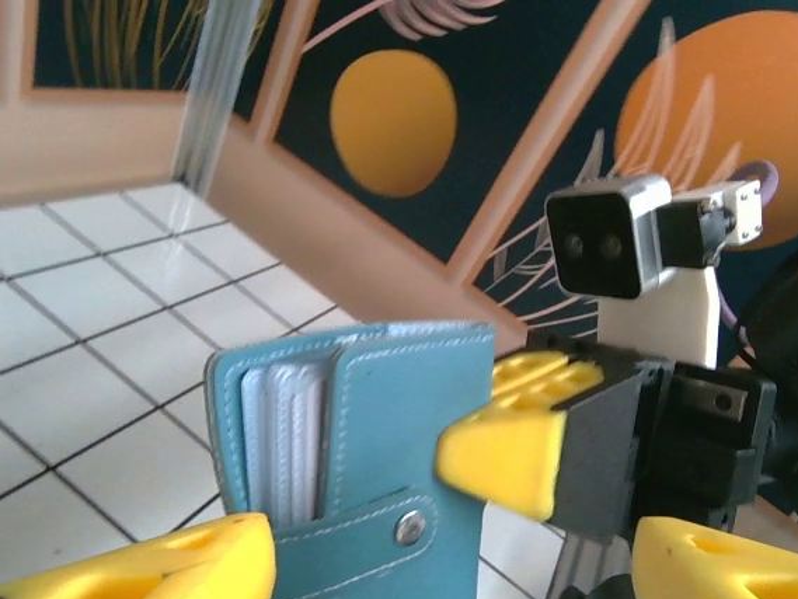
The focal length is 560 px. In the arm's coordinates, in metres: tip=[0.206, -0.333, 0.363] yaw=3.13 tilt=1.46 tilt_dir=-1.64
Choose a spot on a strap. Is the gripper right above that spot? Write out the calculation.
Strap: pixel (328, 554)
Spot straight below the gripper: below the image
Offset right in the image ≈ -0.008 m
Offset up in the image ≈ 0.025 m
Image right, in the arm's axes = (cos(yaw), sin(yaw)) = (cos(3.13), sin(3.13)) = (-1.000, 0.012)
Image up, in the arm's axes = (-sin(yaw), cos(yaw)) = (-0.012, -1.000)
Move = offset right × image right + offset up × image up = -0.008 × (-1.000, 0.012) + 0.025 × (-0.012, -1.000) = (0.008, -0.025) m
Target = tip + move = (0.206, -0.333) + (0.008, -0.025) = (0.214, -0.358) m
Distance to move = √(0.008² + (-0.025)²) = 0.026 m
Lined up (within 0.02 m)? 0.026 ≥ 0.02, so no
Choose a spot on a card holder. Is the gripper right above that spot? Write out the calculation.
Card holder: pixel (382, 560)
Spot straight below the gripper: below the image
Offset right in the image ≈ 0.007 m
Offset up in the image ≈ 0.031 m
Image right, in the arm's axes = (cos(yaw), sin(yaw)) = (cos(3.13), sin(3.13)) = (-1.000, 0.012)
Image up, in the arm's axes = (-sin(yaw), cos(yaw)) = (-0.012, -1.000)
Move = offset right × image right + offset up × image up = 0.007 × (-1.000, 0.012) + 0.031 × (-0.012, -1.000) = (-0.007, -0.031) m
Target = tip + move = (0.206, -0.333) + (-0.007, -0.031) = (0.199, -0.364) m
Distance to move = √((-0.007)² + (-0.031)²) = 0.032 m
Lined up (within 0.02 m)? 0.032 ≥ 0.02, so no
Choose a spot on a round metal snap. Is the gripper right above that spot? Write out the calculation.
Round metal snap: pixel (413, 525)
Spot straight below the gripper: below the image
Offset right in the image ≈ 0.012 m
Offset up in the image ≈ 0.039 m
Image right, in the arm's axes = (cos(yaw), sin(yaw)) = (cos(3.13), sin(3.13)) = (-1.000, 0.012)
Image up, in the arm's axes = (-sin(yaw), cos(yaw)) = (-0.012, -1.000)
Move = offset right × image right + offset up × image up = 0.012 × (-1.000, 0.012) + 0.039 × (-0.012, -1.000) = (-0.012, -0.039) m
Target = tip + move = (0.206, -0.333) + (-0.012, -0.039) = (0.194, -0.372) m
Distance to move = √((-0.012)² + (-0.039)²) = 0.041 m
Lined up (within 0.02 m)? 0.041 ≥ 0.02, so no
